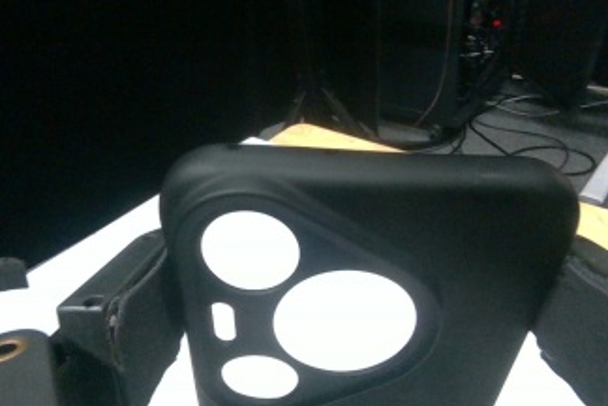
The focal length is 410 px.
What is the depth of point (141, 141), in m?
1.099
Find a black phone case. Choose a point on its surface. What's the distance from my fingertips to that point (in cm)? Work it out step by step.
Where the fingertips would meet: at (344, 255), depth: about 11.2 cm
Black phone case: at (455, 224), depth: about 7.3 cm
Forward = object depth - fingertip depth = 7.3 - 11.2 = -3.9 cm
Right of the fingertips: about 1.7 cm
Down from the fingertips: about -0.8 cm
Distance = sqrt(forward^2 + right^2 + down^2) = sqrt((-3.9)^2 + 1.7^2 + (-0.8)^2) = 4.3 cm
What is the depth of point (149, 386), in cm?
7.6
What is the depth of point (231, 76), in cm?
130.2
